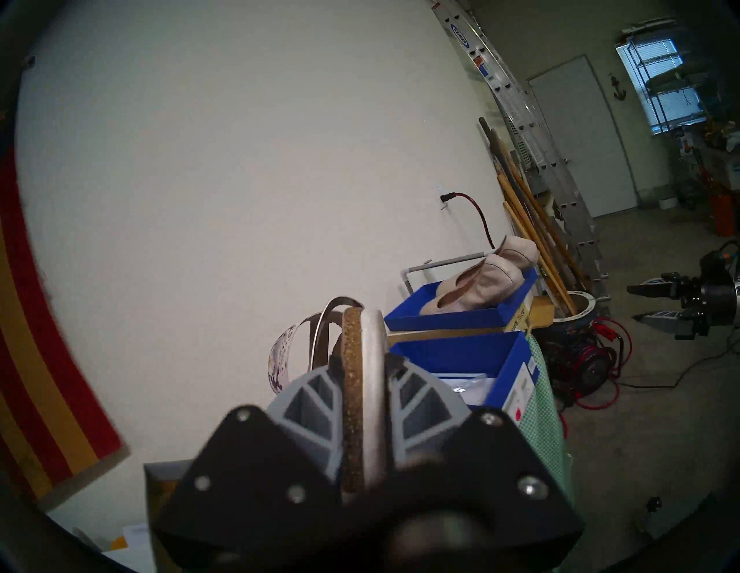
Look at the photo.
Q1. What depth does the camera see the point at (473, 545) at?
a) 6.6 cm b) 3.9 cm c) 1.4 cm d) 2.3 cm
A1. b) 3.9 cm

Q2. What depth does the camera see the point at (424, 89) at?
a) 118.9 cm b) 29.2 cm c) 58.9 cm d) 14.5 cm
A2. a) 118.9 cm

Q3. What depth does the camera see the point at (426, 137) at?
a) 311.7 cm b) 110.4 cm c) 185.5 cm d) 523.5 cm
A3. b) 110.4 cm

Q4. What depth does the camera see the point at (618, 427) at?
a) 103.4 cm b) 25.7 cm c) 12.8 cm d) 51.5 cm
A4. a) 103.4 cm

Q5. What depth does the camera see the point at (428, 183) at?
a) 366.6 cm b) 195.8 cm c) 104.6 cm d) 55.9 cm
A5. c) 104.6 cm

Q6. What depth does the camera see the point at (412, 251) at?
a) 89.7 cm b) 186.1 cm
A6. a) 89.7 cm

